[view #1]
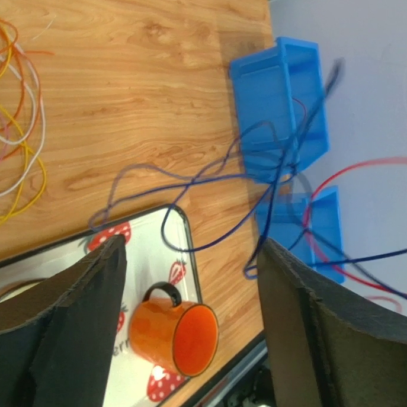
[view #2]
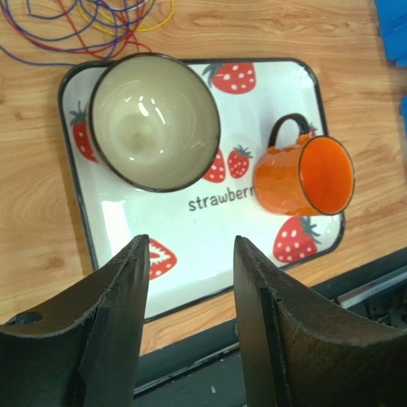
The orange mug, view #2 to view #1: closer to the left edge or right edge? left edge
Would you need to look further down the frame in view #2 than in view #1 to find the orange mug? no
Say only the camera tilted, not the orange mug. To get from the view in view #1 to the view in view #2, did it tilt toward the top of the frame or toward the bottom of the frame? toward the bottom of the frame
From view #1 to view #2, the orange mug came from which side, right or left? left
